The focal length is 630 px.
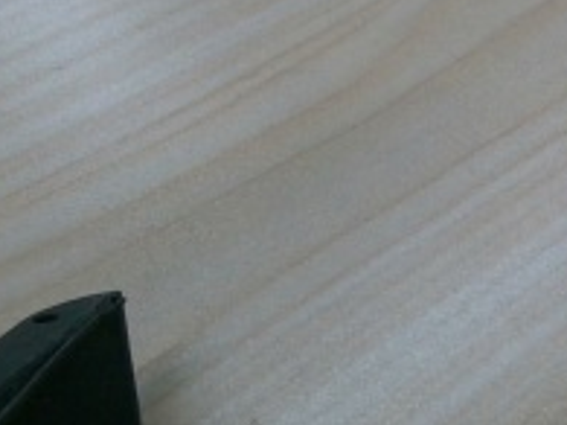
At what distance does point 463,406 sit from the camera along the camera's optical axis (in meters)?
0.10

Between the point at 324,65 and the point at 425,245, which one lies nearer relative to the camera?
the point at 425,245

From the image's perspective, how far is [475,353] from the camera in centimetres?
9.9

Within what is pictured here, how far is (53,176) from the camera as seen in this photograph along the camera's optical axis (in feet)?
0.42

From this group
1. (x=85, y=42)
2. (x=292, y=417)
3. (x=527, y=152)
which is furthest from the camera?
(x=85, y=42)

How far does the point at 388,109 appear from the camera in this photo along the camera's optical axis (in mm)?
129

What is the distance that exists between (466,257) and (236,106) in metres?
0.06

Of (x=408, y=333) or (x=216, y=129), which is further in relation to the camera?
(x=216, y=129)

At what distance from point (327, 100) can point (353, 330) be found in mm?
51

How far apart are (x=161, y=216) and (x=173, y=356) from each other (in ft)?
0.09

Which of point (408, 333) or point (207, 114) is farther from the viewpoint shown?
point (207, 114)

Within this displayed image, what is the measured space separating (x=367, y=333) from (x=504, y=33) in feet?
0.25

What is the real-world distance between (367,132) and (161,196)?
0.136 ft

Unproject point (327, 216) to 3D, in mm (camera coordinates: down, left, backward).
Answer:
(1, -8, -117)

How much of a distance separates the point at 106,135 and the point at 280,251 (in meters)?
0.04

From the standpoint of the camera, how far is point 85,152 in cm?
13.1

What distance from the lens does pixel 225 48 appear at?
0.14 meters

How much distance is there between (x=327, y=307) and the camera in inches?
4.24

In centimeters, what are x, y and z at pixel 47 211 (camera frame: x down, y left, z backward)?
(0.0, 4.2, -12.4)

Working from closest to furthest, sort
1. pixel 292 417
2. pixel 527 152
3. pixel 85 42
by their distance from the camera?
pixel 292 417 → pixel 527 152 → pixel 85 42

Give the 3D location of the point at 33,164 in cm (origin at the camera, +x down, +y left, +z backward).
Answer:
(-0.9, 4.7, -13.0)

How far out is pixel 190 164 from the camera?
12.7 cm

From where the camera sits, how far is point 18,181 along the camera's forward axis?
0.422ft
